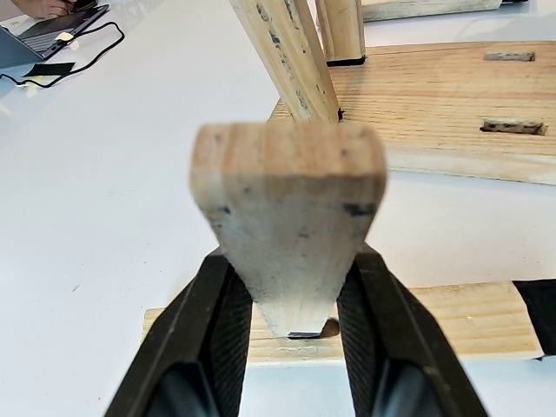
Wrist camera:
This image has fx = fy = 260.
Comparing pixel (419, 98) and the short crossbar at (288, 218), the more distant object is pixel (419, 98).
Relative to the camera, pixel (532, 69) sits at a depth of 0.205 meters.
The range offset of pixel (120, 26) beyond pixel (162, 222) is 0.311 meters.
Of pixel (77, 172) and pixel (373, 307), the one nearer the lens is pixel (373, 307).
